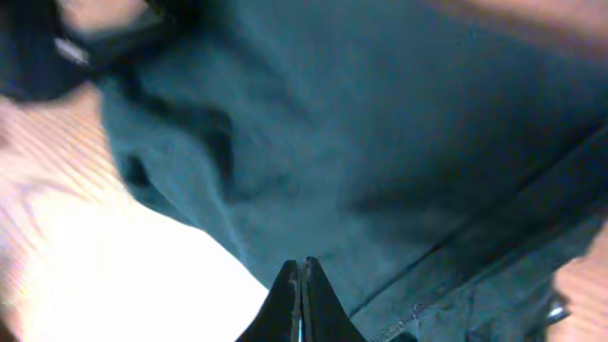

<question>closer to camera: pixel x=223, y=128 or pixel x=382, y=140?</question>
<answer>Pixel x=382, y=140</answer>
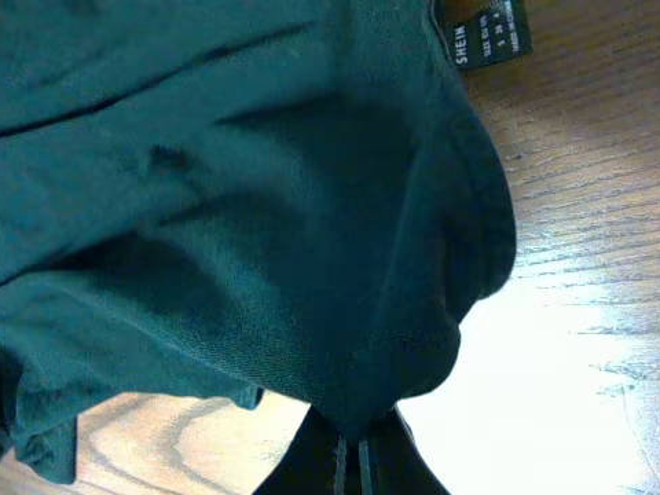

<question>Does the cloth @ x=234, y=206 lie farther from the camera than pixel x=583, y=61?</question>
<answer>Yes</answer>
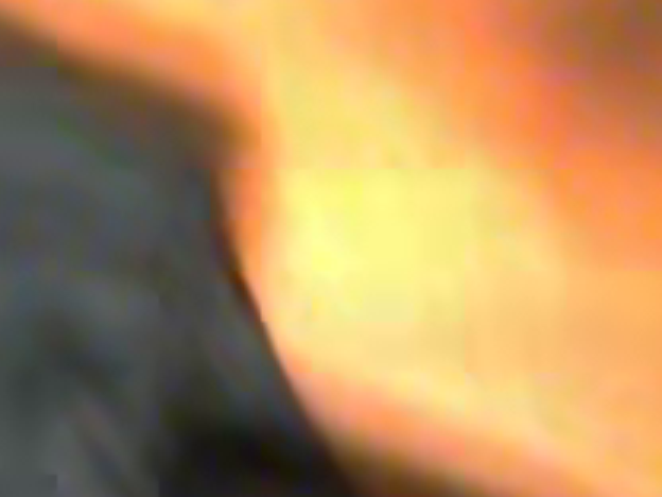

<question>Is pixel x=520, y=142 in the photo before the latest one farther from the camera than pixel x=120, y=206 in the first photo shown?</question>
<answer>No</answer>
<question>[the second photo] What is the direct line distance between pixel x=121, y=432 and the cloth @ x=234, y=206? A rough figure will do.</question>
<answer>21 cm</answer>
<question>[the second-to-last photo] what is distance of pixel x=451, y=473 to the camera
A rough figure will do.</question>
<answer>21 cm</answer>
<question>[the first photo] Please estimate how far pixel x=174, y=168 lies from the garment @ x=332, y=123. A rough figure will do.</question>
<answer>11 cm</answer>
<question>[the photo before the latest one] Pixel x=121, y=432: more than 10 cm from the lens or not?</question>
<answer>Yes</answer>
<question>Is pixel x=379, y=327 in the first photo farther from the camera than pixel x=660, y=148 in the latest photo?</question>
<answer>No</answer>
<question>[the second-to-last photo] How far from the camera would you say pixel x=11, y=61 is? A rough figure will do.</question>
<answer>27 cm</answer>
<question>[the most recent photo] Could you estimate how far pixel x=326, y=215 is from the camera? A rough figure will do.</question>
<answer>24 cm</answer>
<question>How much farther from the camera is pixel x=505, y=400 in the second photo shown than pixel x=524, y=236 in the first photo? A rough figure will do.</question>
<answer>5 cm</answer>
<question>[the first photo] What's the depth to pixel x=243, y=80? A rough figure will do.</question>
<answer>18 cm</answer>
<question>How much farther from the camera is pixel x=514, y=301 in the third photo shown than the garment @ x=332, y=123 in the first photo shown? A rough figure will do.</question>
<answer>7 cm</answer>
